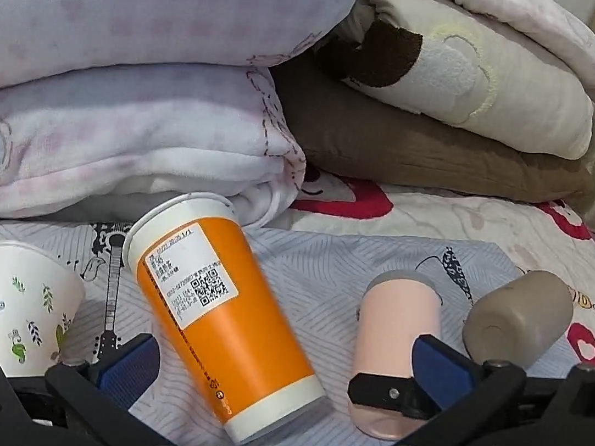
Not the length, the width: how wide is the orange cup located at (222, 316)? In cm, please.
6.5cm

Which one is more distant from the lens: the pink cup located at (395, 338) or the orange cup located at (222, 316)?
the pink cup

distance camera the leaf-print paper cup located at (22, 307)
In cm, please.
18.4cm

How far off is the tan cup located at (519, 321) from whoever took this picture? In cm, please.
27.9cm

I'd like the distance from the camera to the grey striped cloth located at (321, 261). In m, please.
0.355m

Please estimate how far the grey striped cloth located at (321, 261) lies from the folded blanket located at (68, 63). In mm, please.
256mm

